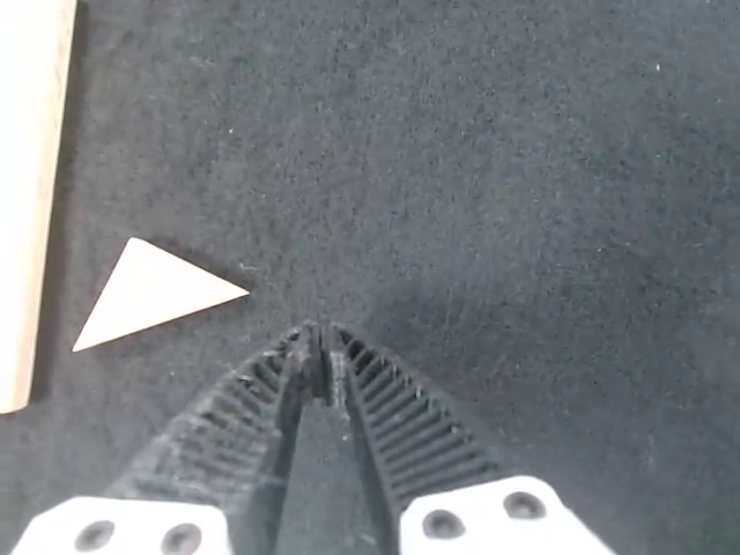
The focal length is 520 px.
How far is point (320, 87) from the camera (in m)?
0.163
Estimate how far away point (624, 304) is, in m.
0.168
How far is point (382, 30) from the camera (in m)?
0.166
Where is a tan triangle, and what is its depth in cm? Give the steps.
Position in the image: (143, 296)
Opposite edges: (132, 237), (160, 322)
Apparent span = sqrt((160 - 132)^2 + (322 - 237)^2) = 89 px
Actual span ≈ 2.5 cm
Depth = focal length * actual span / apparent span = 520 * 2.5 / 89 = 14.6 cm
